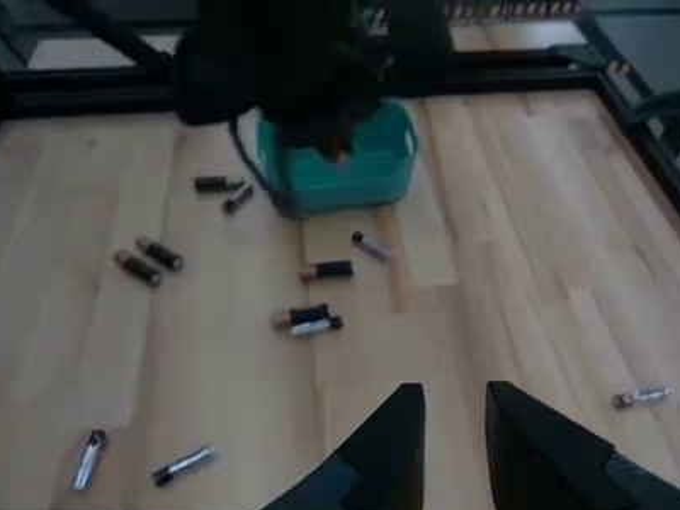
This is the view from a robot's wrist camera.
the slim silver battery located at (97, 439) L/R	left
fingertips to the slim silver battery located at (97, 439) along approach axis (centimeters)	24
